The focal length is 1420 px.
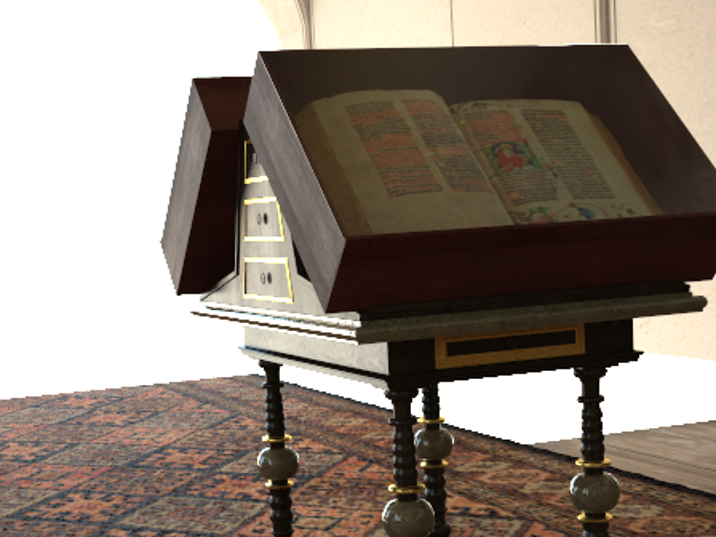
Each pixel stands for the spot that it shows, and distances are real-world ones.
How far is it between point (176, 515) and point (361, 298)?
359 centimetres

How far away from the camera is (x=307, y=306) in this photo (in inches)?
166

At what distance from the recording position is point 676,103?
12.9m

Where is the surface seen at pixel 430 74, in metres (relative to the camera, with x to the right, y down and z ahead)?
(0.21, -0.57, 4.27)

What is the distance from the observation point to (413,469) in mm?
4089

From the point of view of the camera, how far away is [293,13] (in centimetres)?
2122

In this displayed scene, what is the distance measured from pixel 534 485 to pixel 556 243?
3.64 meters

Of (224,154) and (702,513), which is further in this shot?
(702,513)

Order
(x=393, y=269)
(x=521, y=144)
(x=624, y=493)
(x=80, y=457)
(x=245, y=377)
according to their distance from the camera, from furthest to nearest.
(x=245, y=377) → (x=80, y=457) → (x=624, y=493) → (x=521, y=144) → (x=393, y=269)

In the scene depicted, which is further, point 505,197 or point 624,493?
point 624,493

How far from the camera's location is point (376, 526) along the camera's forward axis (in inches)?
259

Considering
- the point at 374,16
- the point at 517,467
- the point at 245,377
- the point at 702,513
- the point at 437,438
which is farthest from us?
the point at 374,16

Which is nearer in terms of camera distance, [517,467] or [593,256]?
[593,256]

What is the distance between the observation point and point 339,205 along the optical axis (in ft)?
12.3

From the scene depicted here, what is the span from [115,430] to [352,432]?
1.85 meters

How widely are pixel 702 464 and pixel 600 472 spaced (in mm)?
3671

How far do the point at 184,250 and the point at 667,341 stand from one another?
886cm

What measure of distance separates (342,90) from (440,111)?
0.29 meters

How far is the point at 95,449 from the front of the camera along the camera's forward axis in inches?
367

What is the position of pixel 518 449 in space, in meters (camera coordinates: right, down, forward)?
(0.96, 1.08, 8.43)

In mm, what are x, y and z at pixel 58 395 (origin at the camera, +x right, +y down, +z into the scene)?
(-2686, 1136, 12589)

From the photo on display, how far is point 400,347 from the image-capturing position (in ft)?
13.1

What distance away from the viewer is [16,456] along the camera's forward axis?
364 inches
